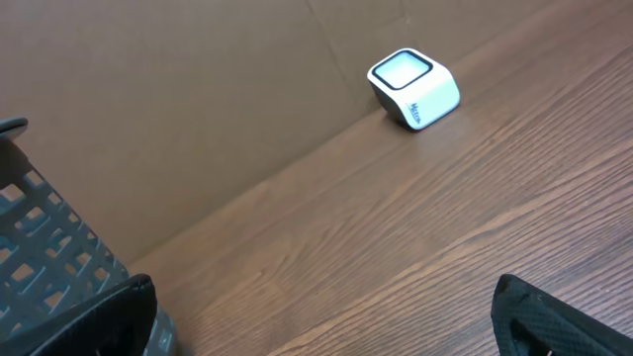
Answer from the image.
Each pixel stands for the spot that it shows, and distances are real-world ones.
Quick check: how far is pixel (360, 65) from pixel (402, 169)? It comes to 25.9cm.
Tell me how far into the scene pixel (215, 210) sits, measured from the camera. I'd estimate 65.8cm.
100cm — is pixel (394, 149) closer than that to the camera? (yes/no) Yes
